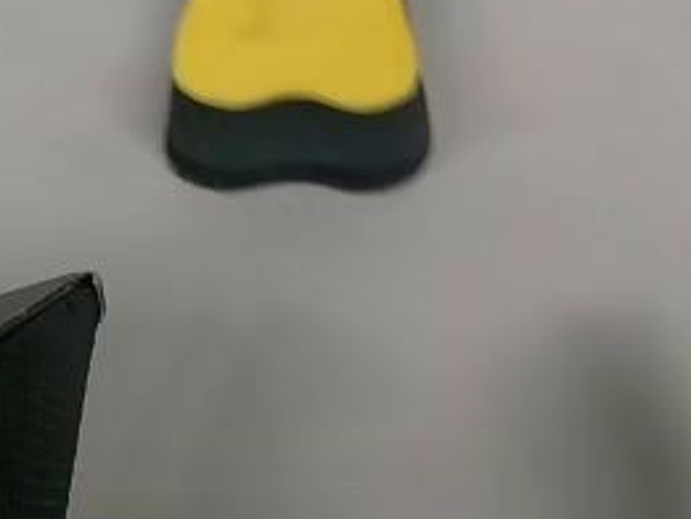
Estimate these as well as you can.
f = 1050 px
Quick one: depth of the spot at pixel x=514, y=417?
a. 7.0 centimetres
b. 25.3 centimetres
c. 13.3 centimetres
c
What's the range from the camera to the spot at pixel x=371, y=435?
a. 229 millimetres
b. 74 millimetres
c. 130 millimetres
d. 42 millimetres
c
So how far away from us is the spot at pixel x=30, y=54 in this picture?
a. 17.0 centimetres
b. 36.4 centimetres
a
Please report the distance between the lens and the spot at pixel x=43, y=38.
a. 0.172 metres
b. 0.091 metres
a
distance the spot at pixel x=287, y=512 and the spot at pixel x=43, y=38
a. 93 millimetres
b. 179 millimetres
a
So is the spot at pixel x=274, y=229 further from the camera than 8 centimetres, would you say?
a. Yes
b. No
a
